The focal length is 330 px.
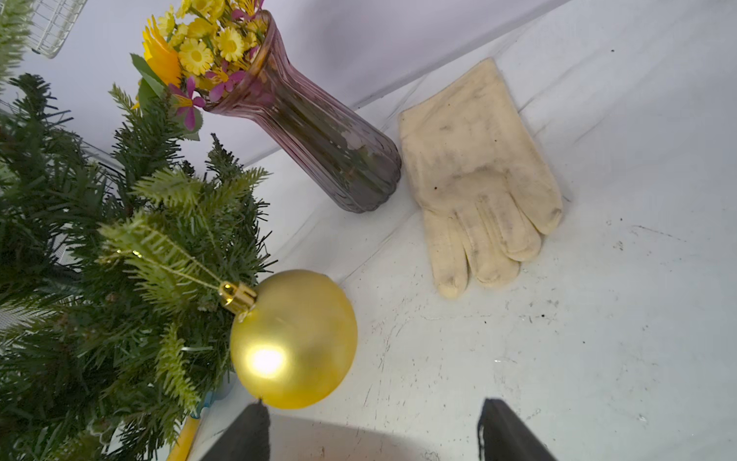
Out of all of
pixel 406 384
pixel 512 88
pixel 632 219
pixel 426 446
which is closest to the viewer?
pixel 632 219

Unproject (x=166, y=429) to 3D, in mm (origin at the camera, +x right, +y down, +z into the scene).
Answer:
(-125, 114, 202)

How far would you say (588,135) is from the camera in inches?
11.85

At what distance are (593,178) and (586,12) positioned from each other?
0.186 meters

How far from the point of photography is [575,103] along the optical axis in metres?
0.319

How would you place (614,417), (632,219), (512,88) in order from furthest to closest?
(512,88) > (632,219) > (614,417)

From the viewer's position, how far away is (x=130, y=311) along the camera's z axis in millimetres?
174

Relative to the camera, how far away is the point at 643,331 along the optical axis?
0.756 feet

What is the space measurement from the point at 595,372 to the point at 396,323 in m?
0.175

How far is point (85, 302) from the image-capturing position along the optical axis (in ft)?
0.643

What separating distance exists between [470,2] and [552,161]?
0.231m

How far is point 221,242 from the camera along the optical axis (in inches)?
7.82

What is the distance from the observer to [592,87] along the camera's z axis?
314 millimetres

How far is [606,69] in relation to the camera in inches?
12.34

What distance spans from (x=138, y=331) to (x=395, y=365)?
230 mm

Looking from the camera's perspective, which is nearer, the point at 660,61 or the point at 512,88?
the point at 660,61

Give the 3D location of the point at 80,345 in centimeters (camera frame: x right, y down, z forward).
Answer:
(-16.5, 6.2, 18.9)

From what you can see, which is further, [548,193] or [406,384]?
[406,384]

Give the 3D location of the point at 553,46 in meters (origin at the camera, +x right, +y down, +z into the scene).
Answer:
(0.201, -0.186, 0.356)

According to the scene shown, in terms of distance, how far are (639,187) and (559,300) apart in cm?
10.5

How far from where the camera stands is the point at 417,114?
0.426 metres

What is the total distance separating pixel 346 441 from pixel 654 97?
410mm

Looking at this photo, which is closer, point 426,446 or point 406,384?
point 426,446
